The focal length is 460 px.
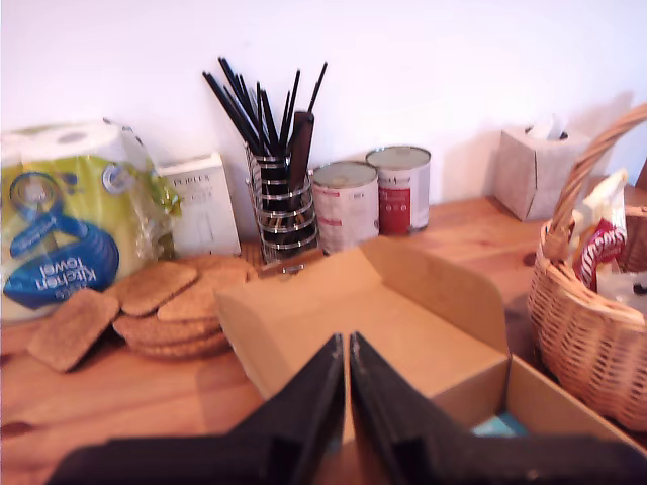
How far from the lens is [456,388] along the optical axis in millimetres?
369

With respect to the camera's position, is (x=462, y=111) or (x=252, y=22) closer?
(x=252, y=22)

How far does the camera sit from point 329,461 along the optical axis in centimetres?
10.2

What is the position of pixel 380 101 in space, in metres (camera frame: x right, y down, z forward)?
(0.077, -0.226, 0.705)

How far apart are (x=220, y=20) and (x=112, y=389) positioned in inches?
18.43

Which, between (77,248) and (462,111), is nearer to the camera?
(77,248)

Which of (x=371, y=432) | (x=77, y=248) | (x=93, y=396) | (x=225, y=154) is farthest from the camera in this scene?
(x=225, y=154)

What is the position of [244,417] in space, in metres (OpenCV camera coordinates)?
(-0.082, 0.161, 0.436)

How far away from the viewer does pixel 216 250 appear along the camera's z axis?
2.226ft

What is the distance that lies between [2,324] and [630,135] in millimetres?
1041

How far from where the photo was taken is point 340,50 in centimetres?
65.3

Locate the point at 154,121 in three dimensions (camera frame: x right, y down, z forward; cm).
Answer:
(-24.6, -17.6, 64.0)

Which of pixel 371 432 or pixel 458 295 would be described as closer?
pixel 371 432

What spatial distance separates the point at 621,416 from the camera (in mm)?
376

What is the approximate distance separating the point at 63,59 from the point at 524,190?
0.67 metres

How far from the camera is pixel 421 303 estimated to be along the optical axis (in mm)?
486

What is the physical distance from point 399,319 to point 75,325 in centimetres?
37.7

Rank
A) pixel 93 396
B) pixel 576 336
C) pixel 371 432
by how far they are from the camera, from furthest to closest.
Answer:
pixel 93 396, pixel 576 336, pixel 371 432

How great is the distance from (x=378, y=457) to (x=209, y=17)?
2.070 ft

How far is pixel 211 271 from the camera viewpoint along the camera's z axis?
0.60m

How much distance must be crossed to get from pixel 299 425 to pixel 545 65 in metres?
0.81

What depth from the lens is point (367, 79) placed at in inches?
26.89

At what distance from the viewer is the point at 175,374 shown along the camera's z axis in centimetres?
49.2
